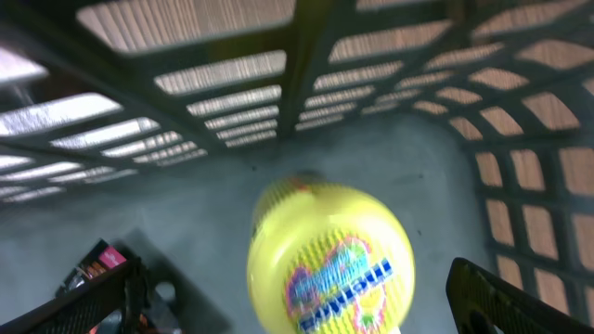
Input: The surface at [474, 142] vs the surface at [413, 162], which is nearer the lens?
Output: The surface at [474, 142]
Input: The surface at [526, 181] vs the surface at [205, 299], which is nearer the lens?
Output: The surface at [526, 181]
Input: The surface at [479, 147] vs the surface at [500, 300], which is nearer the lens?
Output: The surface at [500, 300]
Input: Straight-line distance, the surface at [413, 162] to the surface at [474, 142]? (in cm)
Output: Roughly 3.7 cm
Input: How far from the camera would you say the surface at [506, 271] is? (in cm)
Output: Roughly 18.2 cm
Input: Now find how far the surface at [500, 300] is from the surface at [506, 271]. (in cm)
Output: Roughly 14.1 cm
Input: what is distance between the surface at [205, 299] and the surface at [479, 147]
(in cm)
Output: Roughly 18.3 cm
